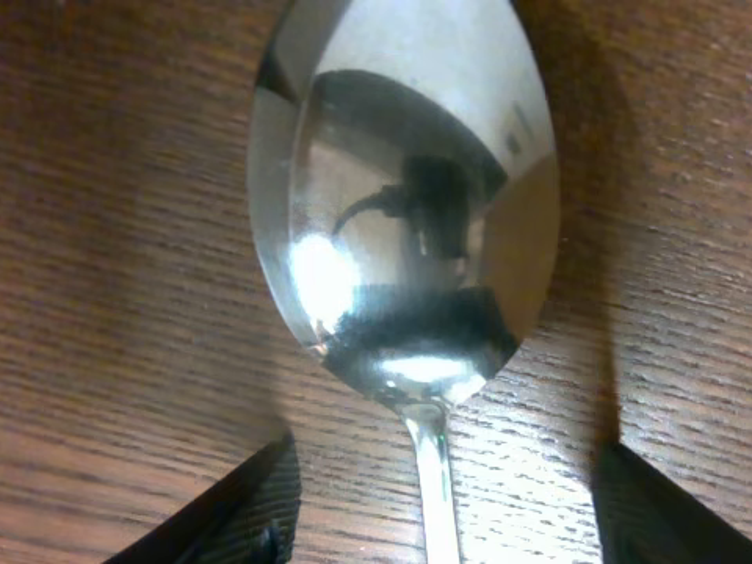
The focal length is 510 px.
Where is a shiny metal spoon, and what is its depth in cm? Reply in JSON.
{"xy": [401, 166], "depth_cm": 6.6}
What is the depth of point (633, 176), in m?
0.08
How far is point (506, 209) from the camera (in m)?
0.07
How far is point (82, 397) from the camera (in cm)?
9.3
